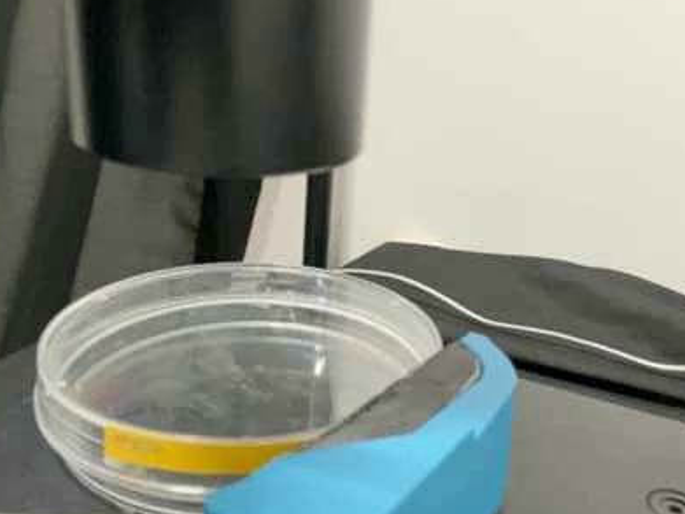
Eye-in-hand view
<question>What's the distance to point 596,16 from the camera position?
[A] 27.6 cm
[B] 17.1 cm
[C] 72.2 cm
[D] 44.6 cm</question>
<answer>C</answer>
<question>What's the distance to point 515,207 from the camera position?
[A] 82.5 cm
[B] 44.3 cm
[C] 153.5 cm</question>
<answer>A</answer>
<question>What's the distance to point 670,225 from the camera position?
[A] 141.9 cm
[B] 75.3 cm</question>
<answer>B</answer>
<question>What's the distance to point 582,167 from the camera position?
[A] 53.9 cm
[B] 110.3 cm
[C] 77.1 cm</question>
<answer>C</answer>
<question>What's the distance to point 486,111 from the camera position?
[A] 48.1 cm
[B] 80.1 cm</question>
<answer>B</answer>
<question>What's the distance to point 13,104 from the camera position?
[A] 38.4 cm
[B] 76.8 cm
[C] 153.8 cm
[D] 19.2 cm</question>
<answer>B</answer>
